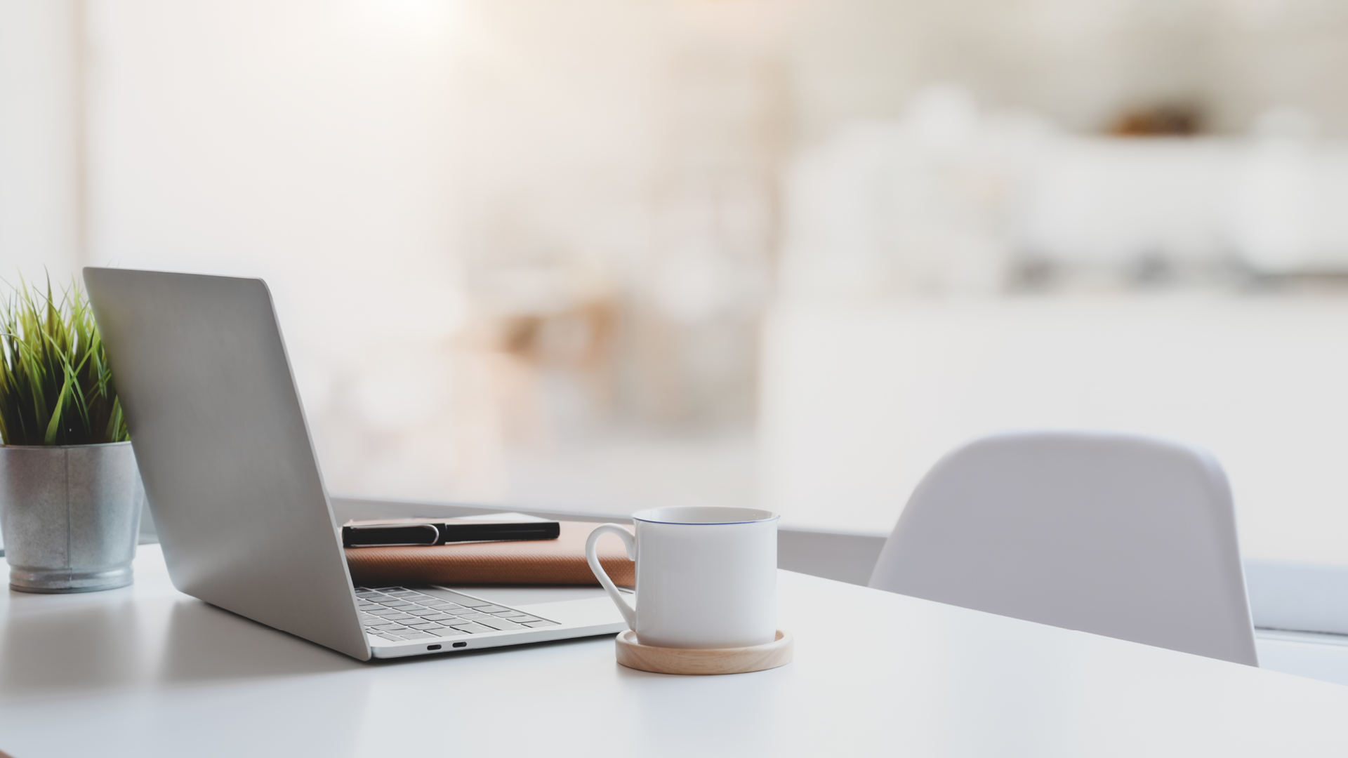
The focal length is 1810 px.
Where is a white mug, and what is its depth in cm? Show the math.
Position in the image: (698, 576)
Edge pixels: (585, 557), (775, 587)
Span in the image = sqrt((775 - 585)^2 + (587 - 557)^2) = 192 px
True span ≈ 11.5 cm
Depth = focal length * true span / span in the image = 1810 * 11.5 / 192 = 108.4 cm
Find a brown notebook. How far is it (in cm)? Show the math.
Position in the image: (492, 561)
Edge pixels: (347, 564), (635, 564)
Span in the image = 635 - 347 = 288 px
True span ≈ 20.7 cm
Depth = focal length * true span / span in the image = 1810 * 20.7 / 288 = 130.1 cm
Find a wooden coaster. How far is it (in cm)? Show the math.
Position in the image: (704, 657)
Edge pixels: (618, 657), (790, 655)
Span in the image = sqrt((790 - 618)^2 + (657 - 655)^2) = 172 px
True span ≈ 10.2 cm
Depth = focal length * true span / span in the image = 1810 * 10.2 / 172 = 107.3 cm
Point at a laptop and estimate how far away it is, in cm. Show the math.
Position in the image: (269, 482)
Edge pixels: (84, 275), (448, 652)
Span in the image = sqrt((448 - 84)^2 + (652 - 275)^2) = 524 px
True span ≈ 33.2 cm
Depth = focal length * true span / span in the image = 1810 * 33.2 / 524 = 114.7 cm
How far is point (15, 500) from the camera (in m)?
1.327
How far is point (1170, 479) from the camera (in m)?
1.474
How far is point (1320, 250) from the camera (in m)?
1.804
